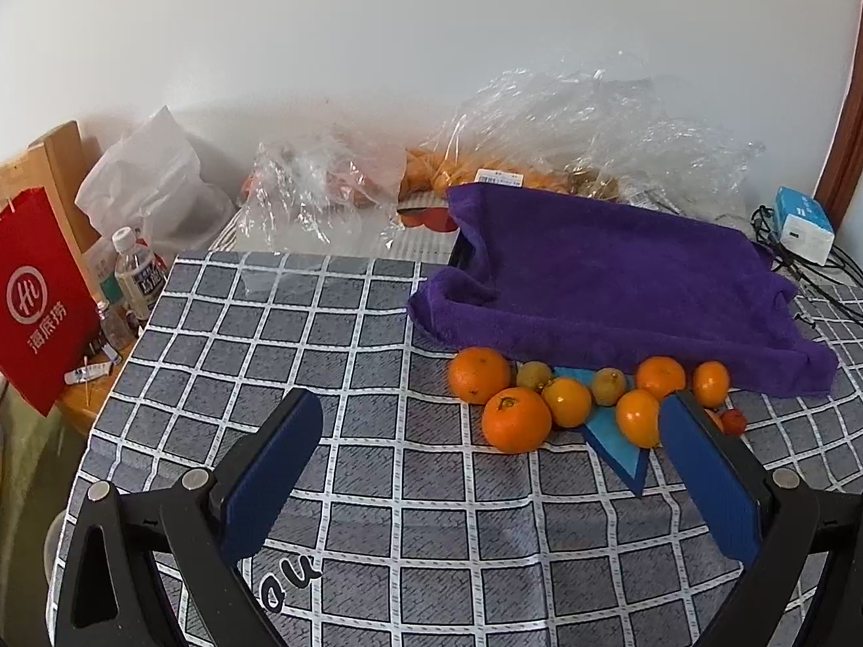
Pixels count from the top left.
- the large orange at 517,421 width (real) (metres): 0.04
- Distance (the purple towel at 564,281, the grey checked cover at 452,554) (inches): 10
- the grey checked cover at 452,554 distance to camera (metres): 0.18
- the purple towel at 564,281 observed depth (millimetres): 368
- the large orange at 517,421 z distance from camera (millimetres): 223
